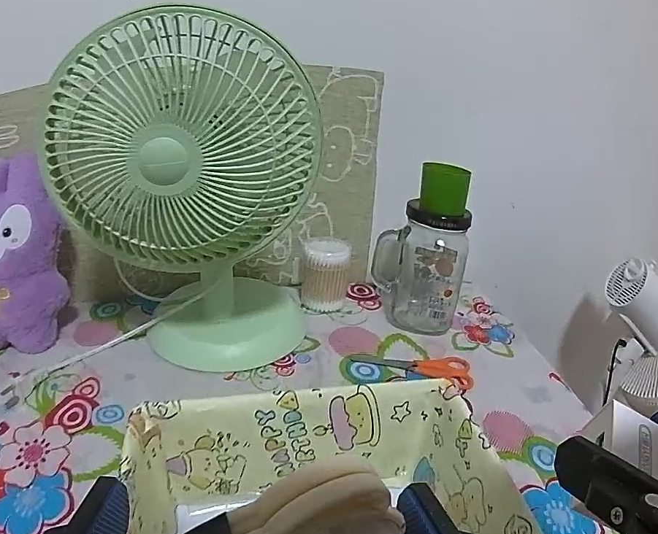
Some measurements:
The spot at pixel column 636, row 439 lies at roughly 12.6 cm from the camera.
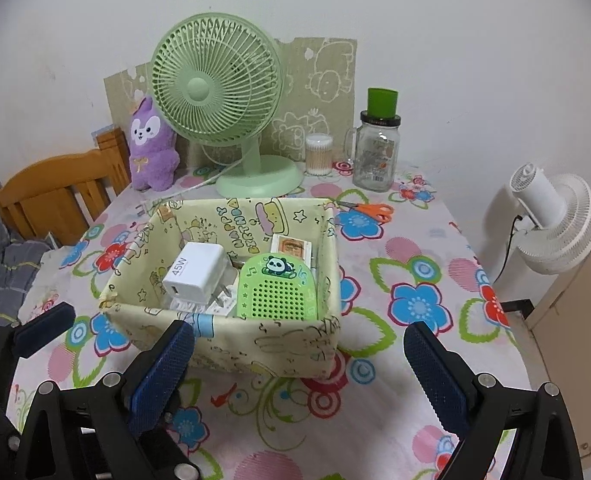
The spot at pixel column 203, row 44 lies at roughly 26.1 cm from the camera.
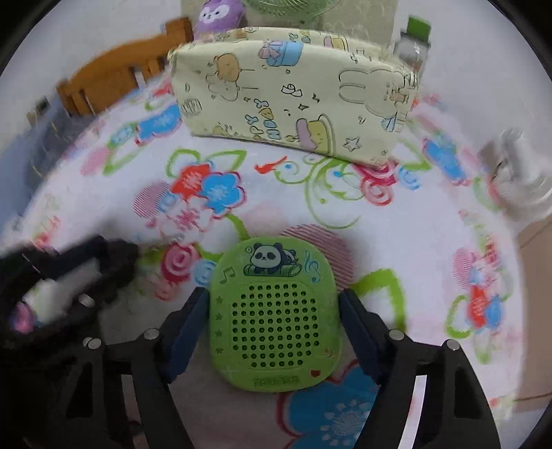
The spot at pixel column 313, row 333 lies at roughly 10.3 cm from the camera.
